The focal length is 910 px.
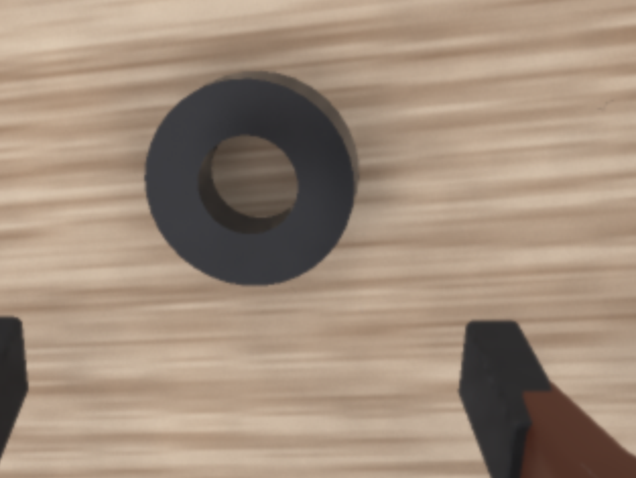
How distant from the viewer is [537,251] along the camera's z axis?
0.30 meters

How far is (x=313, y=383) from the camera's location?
32.3 centimetres

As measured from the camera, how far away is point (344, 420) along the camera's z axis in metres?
0.33

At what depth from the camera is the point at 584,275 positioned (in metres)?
0.30

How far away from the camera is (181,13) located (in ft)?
0.95

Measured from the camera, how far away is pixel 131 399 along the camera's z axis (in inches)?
13.14

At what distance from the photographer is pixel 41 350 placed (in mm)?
332
